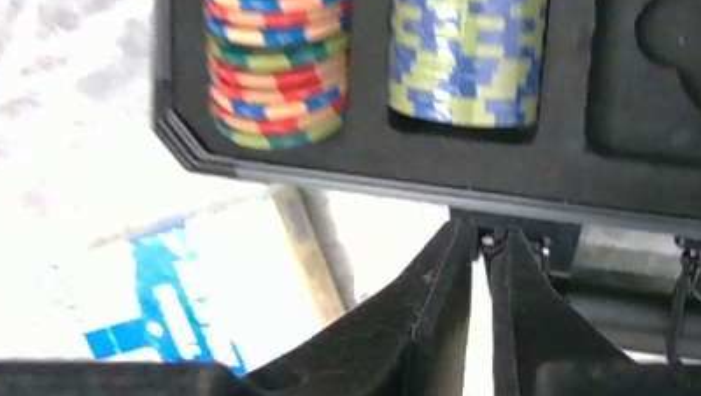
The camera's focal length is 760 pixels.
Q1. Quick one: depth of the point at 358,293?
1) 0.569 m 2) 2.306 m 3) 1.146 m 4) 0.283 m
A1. 4) 0.283 m

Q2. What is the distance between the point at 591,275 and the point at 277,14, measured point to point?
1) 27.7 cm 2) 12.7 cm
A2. 2) 12.7 cm

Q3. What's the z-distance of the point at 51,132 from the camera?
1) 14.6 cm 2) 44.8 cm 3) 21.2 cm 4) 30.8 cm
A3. 4) 30.8 cm

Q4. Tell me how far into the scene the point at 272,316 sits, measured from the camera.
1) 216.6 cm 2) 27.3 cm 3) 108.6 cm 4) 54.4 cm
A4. 2) 27.3 cm

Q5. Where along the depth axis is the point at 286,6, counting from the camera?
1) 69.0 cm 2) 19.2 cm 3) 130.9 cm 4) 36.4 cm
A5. 2) 19.2 cm

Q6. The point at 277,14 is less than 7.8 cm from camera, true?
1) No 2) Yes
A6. 1) No

